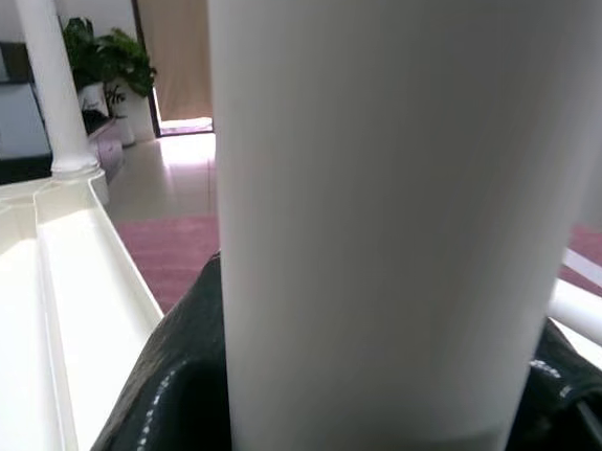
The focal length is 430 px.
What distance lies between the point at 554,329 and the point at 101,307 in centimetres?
26.7

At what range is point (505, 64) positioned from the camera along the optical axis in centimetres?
4.2

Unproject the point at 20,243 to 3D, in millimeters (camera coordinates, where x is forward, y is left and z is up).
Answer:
(387, 262, -17)

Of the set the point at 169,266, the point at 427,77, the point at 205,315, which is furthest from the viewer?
the point at 169,266

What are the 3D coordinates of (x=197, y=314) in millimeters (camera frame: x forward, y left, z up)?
(65, 16, -14)

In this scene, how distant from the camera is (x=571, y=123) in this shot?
0.046m

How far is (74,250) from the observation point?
351 mm

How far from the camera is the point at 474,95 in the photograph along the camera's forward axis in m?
0.043

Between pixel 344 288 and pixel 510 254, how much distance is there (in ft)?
0.067

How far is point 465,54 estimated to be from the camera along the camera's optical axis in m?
0.042

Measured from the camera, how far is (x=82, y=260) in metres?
0.335

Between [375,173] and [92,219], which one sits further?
[92,219]

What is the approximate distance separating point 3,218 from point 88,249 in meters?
0.123

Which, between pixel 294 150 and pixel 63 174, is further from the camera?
pixel 63 174

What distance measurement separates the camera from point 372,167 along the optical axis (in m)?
0.046

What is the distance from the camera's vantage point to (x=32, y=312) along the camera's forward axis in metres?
0.277

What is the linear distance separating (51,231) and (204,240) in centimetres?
14.5

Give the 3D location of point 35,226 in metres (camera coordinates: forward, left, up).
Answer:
(0.401, 0.258, -0.001)

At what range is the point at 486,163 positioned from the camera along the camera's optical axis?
46 millimetres

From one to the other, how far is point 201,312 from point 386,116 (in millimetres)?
41

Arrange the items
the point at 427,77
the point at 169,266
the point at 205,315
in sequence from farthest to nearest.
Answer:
1. the point at 169,266
2. the point at 205,315
3. the point at 427,77

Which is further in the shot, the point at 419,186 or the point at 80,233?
the point at 80,233
